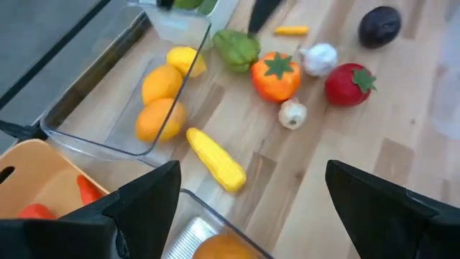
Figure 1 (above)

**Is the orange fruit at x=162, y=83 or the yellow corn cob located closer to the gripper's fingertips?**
the yellow corn cob

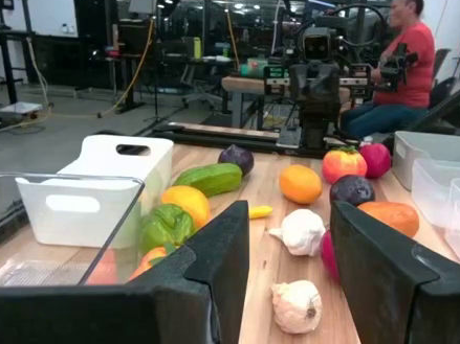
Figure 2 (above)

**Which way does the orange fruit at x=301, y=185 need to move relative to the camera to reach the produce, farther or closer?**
closer

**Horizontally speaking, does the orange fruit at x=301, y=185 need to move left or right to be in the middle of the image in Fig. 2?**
left

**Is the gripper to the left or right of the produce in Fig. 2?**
left

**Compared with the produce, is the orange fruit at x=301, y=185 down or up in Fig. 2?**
up

